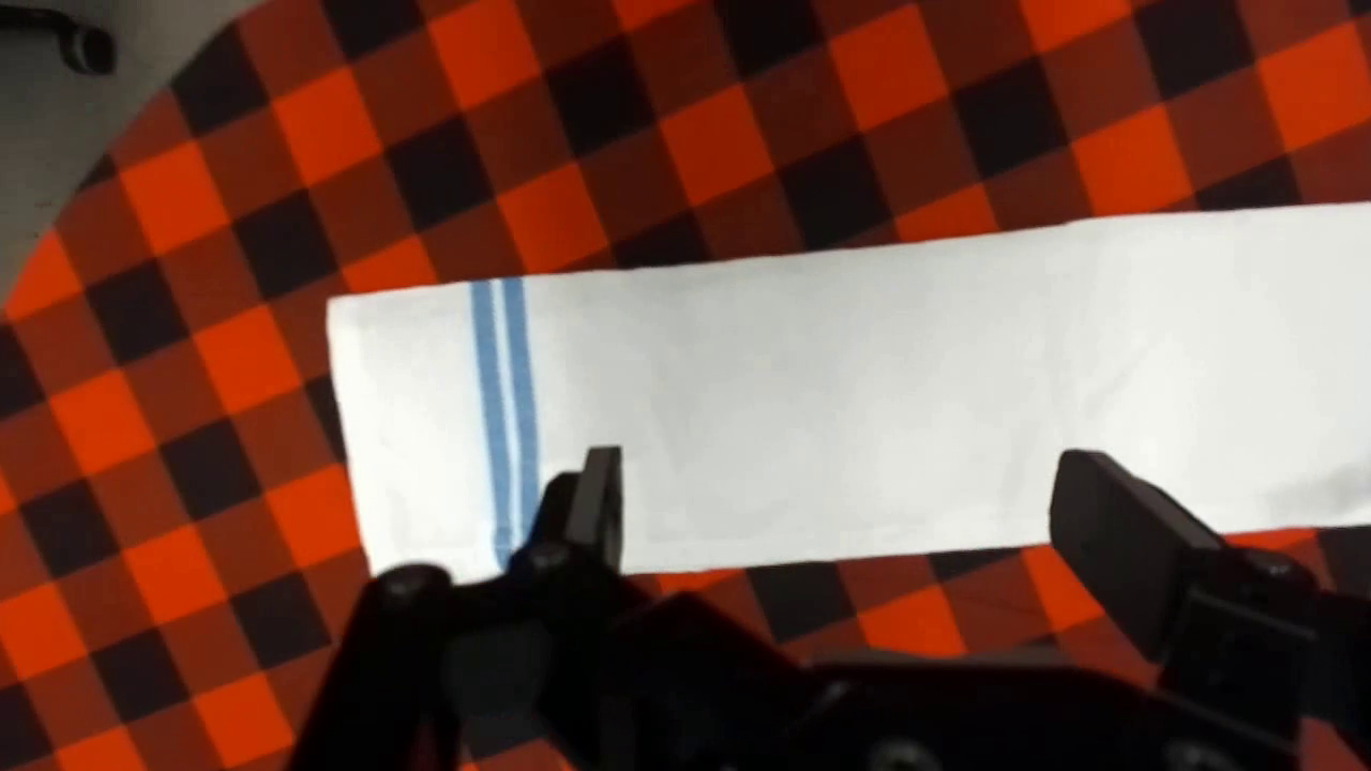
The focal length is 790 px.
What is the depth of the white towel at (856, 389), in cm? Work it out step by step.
True span ≈ 14.1 cm
Opposite edges: (847, 250), (869, 557)
Span in pixels = √((869 − 847)² + (557 − 250)²) = 308 px
Distance = focal length × true span ÷ span in pixels = 790 × 14.1 ÷ 308 = 36.2 cm
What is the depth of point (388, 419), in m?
0.37
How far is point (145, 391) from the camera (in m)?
0.38
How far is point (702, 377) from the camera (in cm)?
35.9
